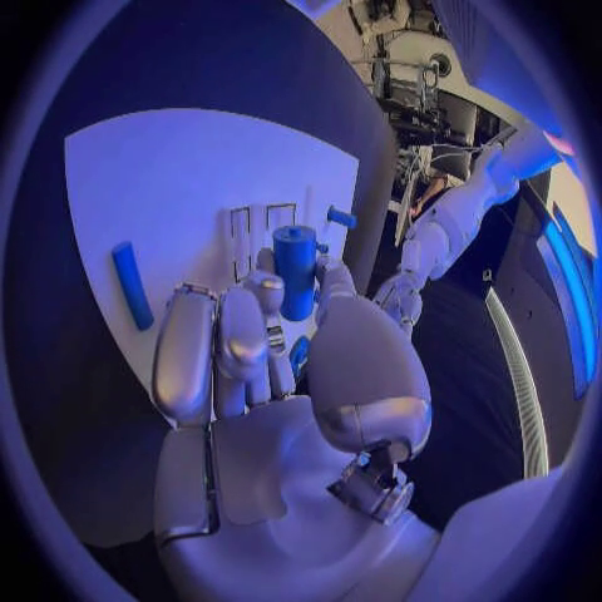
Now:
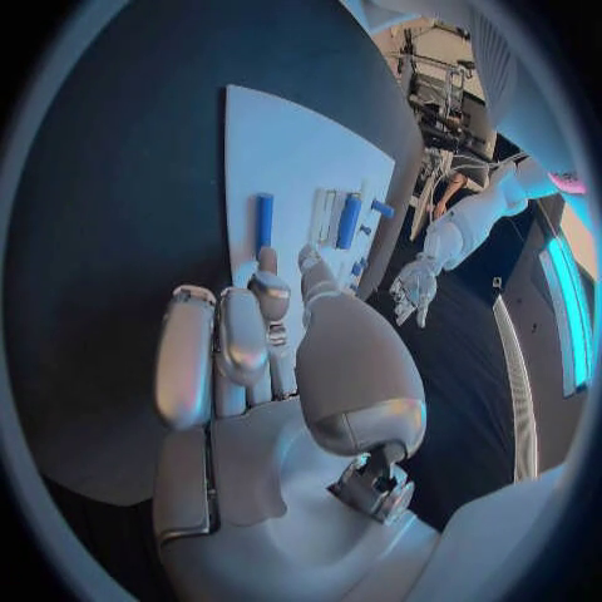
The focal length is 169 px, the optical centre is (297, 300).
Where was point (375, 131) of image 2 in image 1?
[319, 122]
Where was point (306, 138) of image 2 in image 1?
[188, 151]
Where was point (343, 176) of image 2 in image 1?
[268, 186]
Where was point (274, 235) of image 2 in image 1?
[164, 287]
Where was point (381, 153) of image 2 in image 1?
[335, 150]
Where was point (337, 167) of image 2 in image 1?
[256, 176]
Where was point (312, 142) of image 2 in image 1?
[200, 153]
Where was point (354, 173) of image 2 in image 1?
[289, 180]
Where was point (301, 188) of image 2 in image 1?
[193, 218]
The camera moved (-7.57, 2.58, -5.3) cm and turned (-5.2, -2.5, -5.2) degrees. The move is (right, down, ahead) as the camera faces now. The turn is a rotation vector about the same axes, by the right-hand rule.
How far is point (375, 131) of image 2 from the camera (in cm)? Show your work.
Match in image 1: (319, 122)
Lens distortion: too large to triangulate
Depth ~ 20.7 cm
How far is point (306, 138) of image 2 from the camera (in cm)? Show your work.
Match in image 1: (188, 151)
Lens distortion: too large to triangulate
Depth ~ 13.7 cm
